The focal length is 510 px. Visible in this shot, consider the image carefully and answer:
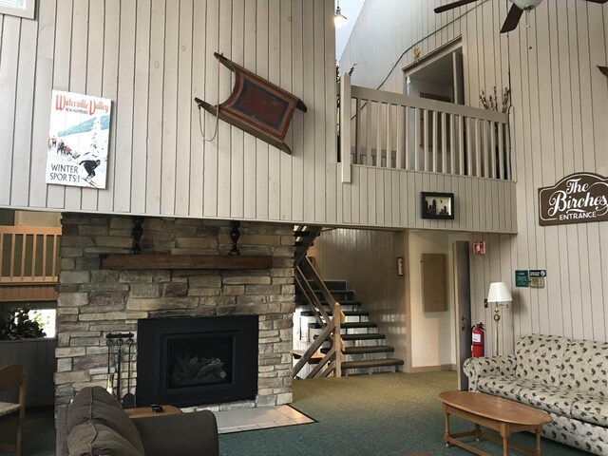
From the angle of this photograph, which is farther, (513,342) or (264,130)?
(513,342)

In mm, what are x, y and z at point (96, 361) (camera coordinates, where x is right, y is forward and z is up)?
(-2028, 4957, -1304)

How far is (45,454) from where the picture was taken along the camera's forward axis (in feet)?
13.4

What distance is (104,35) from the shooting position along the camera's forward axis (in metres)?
4.19

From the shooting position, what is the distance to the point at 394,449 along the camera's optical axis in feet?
13.8

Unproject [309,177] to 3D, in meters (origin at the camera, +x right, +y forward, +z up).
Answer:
(0.05, 4.87, 0.49)

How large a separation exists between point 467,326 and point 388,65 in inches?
199

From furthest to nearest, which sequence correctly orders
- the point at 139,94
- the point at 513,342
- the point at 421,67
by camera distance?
the point at 421,67 → the point at 513,342 → the point at 139,94

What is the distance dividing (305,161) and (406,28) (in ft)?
16.2

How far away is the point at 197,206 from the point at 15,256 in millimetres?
4092

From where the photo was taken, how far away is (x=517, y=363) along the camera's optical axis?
539 cm

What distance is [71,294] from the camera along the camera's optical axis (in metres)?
4.92

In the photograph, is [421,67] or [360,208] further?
[421,67]

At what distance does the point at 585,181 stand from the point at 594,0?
1.90m

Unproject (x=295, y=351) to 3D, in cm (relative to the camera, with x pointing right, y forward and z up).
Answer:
(-15, 945, -231)

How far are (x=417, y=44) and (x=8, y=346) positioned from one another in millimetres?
7161

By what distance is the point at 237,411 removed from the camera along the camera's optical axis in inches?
213

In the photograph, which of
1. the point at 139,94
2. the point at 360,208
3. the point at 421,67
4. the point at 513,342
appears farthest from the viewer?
the point at 421,67

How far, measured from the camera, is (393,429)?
4.74 metres

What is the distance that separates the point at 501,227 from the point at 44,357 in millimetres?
5332

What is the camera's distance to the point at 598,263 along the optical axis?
509 centimetres

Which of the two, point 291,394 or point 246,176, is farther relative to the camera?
point 291,394

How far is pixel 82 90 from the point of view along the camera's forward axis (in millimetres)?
4070
